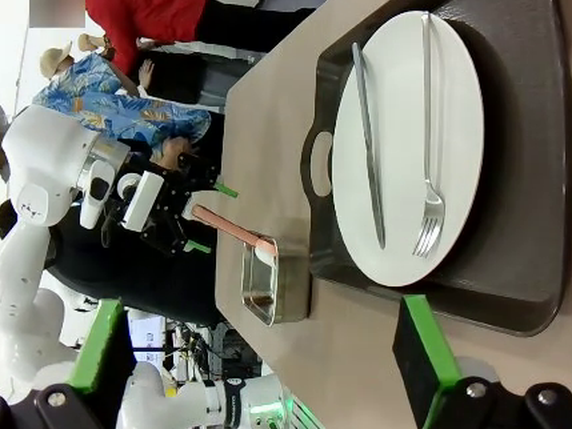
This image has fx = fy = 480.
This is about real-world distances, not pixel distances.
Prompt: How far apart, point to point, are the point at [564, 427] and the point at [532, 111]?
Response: About 27.7 cm, straight-line.

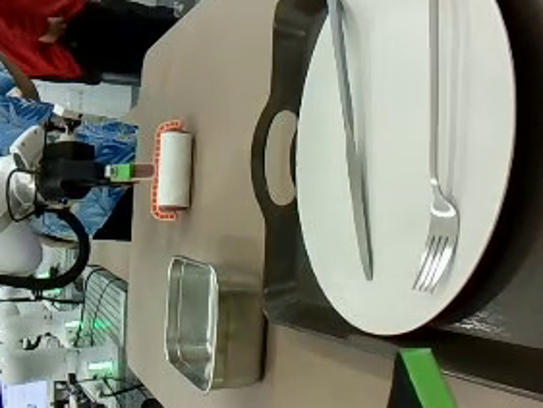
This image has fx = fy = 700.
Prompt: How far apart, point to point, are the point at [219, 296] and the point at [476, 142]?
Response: About 33.3 cm, straight-line.

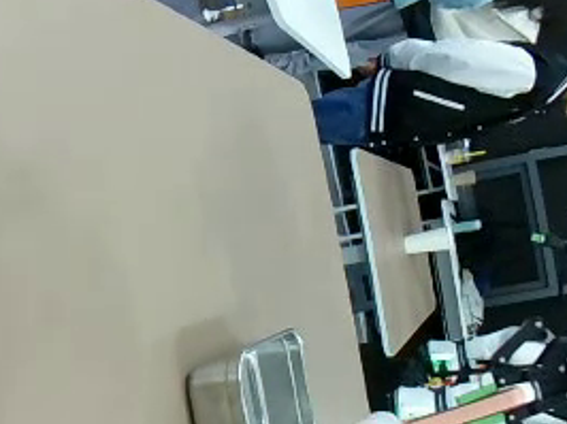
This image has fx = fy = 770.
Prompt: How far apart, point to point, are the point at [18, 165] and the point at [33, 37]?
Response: About 10.7 cm, straight-line.

